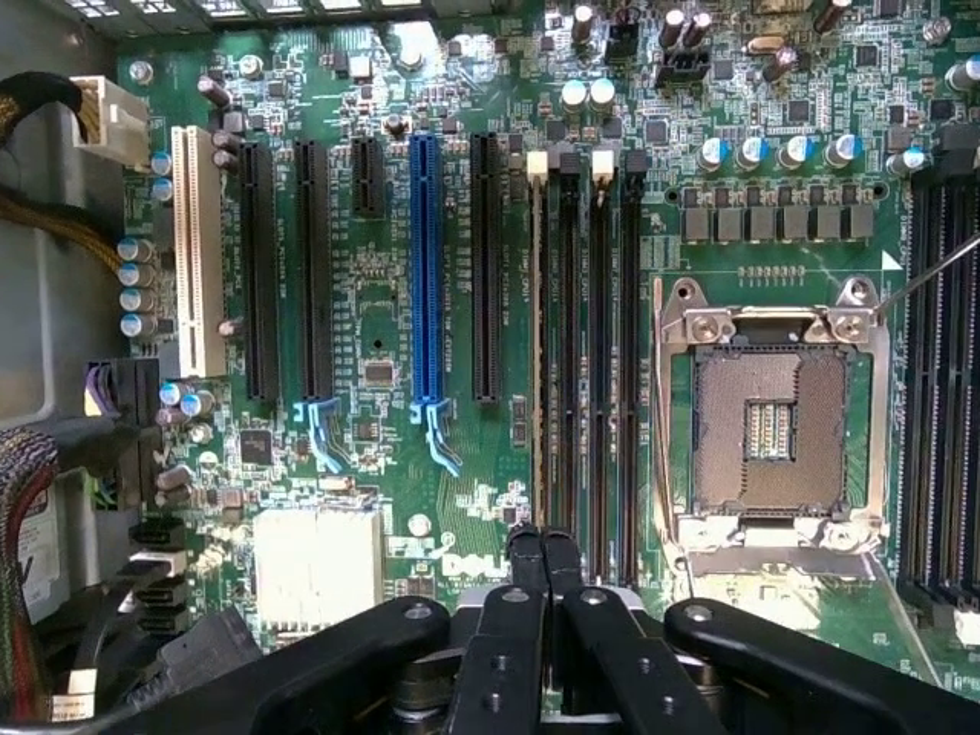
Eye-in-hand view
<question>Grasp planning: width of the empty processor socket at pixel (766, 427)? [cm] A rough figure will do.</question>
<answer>5 cm.</answer>
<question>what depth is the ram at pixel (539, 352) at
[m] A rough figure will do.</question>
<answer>0.21 m.</answer>
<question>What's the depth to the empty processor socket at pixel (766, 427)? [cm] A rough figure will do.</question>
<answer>20 cm.</answer>
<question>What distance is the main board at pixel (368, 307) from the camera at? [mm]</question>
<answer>217 mm.</answer>
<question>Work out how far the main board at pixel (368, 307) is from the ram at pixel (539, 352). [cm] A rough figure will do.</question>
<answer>6 cm.</answer>
